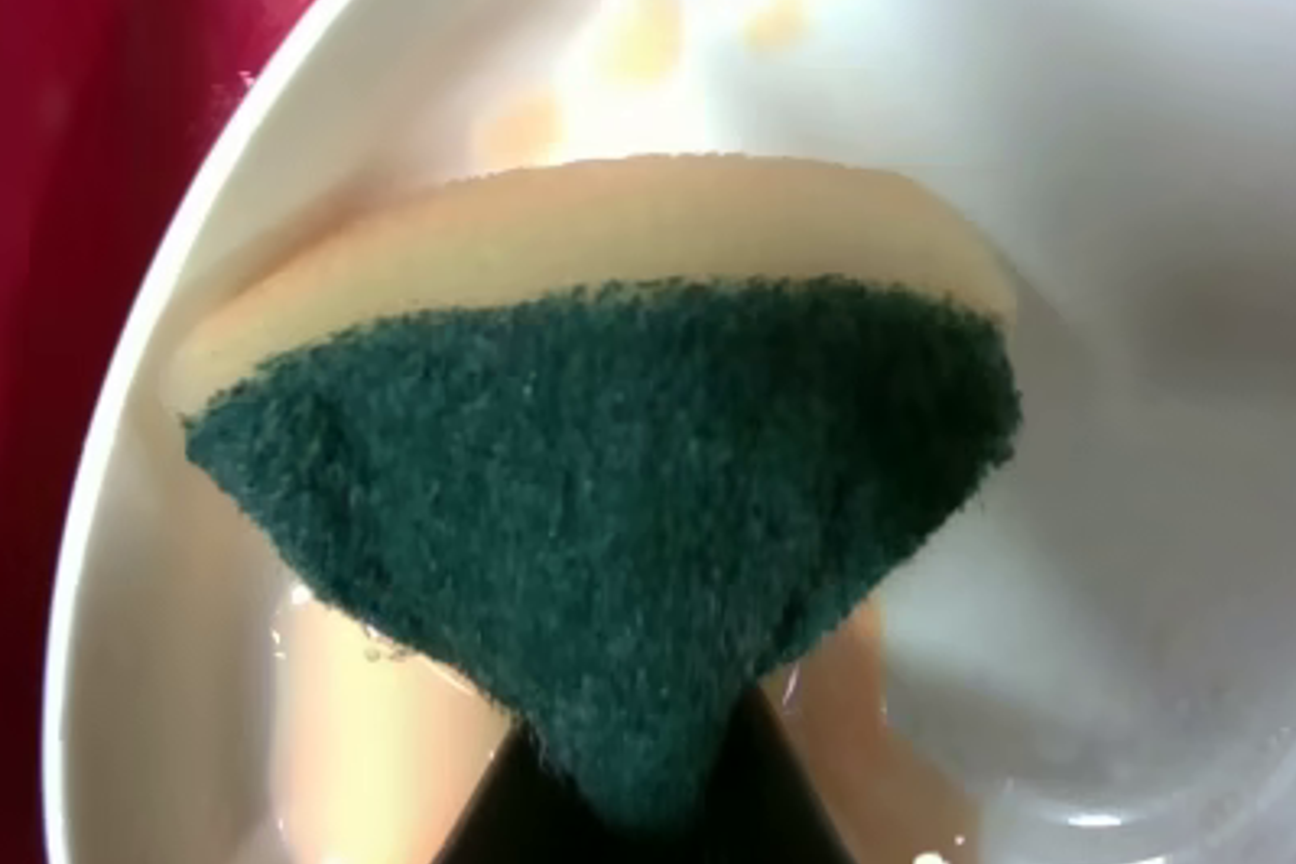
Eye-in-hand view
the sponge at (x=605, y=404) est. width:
5 centimetres.
